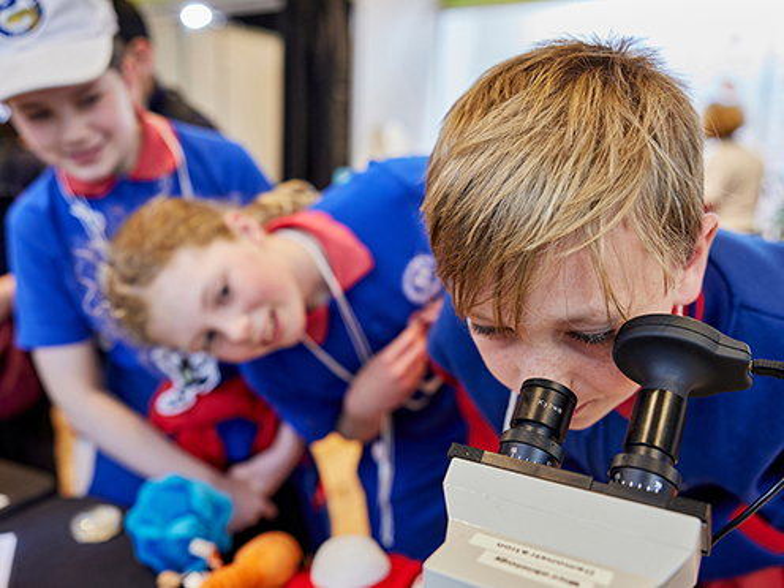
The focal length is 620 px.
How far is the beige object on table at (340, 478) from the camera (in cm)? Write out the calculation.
Endpoints: (333, 432), (343, 535)
Physical size ≈ 32.7 cm
Size in the image = sqrt((343 - 333)^2 + (535 - 432)^2) = 103 px
Depth = focal length * physical size / size in the image = 620 * 32.7 / 103 = 196.8 cm
